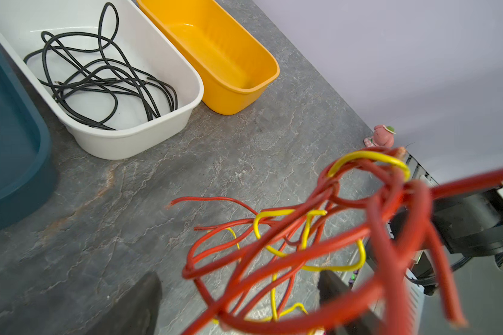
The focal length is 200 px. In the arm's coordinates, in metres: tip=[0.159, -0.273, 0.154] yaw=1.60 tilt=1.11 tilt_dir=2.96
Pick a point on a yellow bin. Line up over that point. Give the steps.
Yellow bin: pixel (235, 65)
Going straight down, the gripper lands at: (178, 304)
Error right in the picture ~ 0.055 m
Error up in the picture ~ 0.397 m
Picture right, in the arm's axes = (cos(yaw), sin(yaw)) = (cos(1.60), sin(1.60)) = (-0.029, 1.000)
Picture up, in the arm's axes = (-sin(yaw), cos(yaw)) = (-1.000, -0.029)
Move = error right * picture right + error up * picture up = 0.055 * (-0.029, 1.000) + 0.397 * (-1.000, -0.029) = (-0.399, 0.043) m
New position = tip + move = (0.159, -0.273) + (-0.399, 0.043) = (-0.240, -0.230) m
Distance to move = sqrt((-0.399)**2 + 0.043**2) = 0.401 m
Already lined up (within 0.02 m)? 0.401 >= 0.02, so no
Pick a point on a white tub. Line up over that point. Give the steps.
White tub: pixel (18, 13)
Going straight down, the gripper lands at: (178, 304)
Error right in the picture ~ -0.244 m
Error up in the picture ~ 0.281 m
Picture right, in the arm's axes = (cos(yaw), sin(yaw)) = (cos(1.60), sin(1.60)) = (-0.029, 1.000)
Picture up, in the arm's axes = (-sin(yaw), cos(yaw)) = (-1.000, -0.029)
Move = error right * picture right + error up * picture up = -0.244 * (-0.029, 1.000) + 0.281 * (-1.000, -0.029) = (-0.274, -0.252) m
New position = tip + move = (0.159, -0.273) + (-0.274, -0.252) = (-0.115, -0.525) m
Distance to move = sqrt((-0.274)**2 + (-0.252)**2) = 0.372 m
Already lined up (within 0.02 m)? 0.372 >= 0.02, so no
